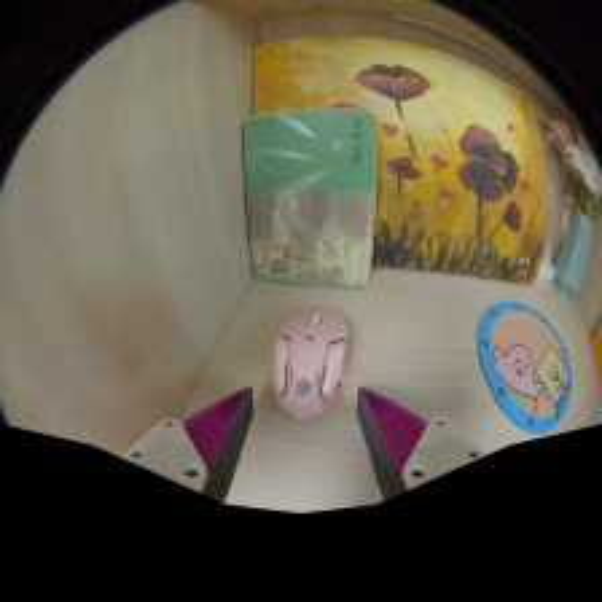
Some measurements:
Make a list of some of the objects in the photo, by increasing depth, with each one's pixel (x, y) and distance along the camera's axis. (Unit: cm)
1. pink computer mouse: [307, 372]; 18.3 cm
2. green book: [310, 176]; 25.6 cm

